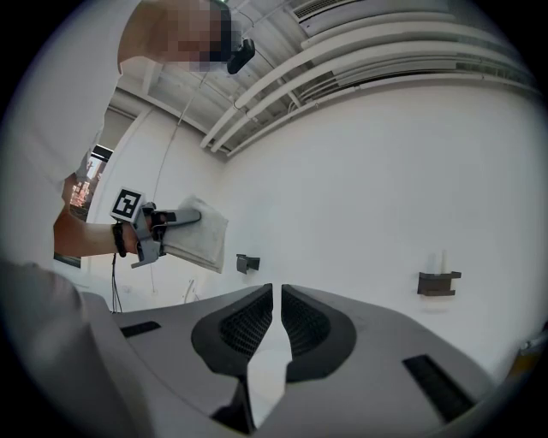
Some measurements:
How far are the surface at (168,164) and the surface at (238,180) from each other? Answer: 45.7 inches.
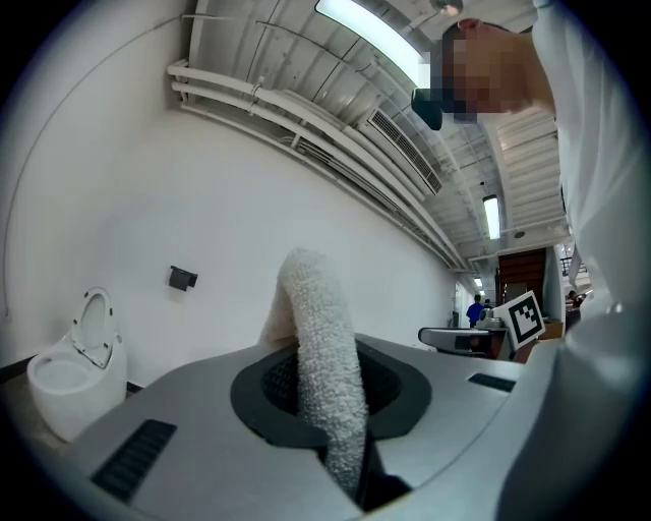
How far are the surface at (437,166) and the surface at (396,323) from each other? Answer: 91.6 inches.
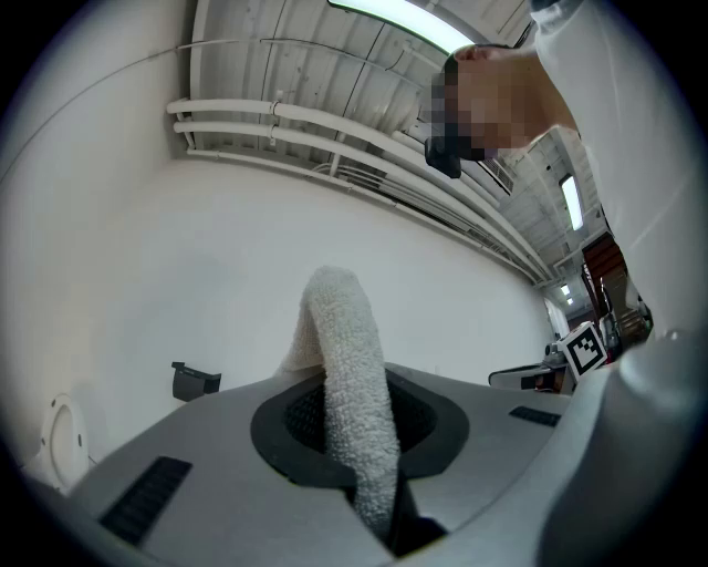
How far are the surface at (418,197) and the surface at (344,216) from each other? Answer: 34.0 inches.
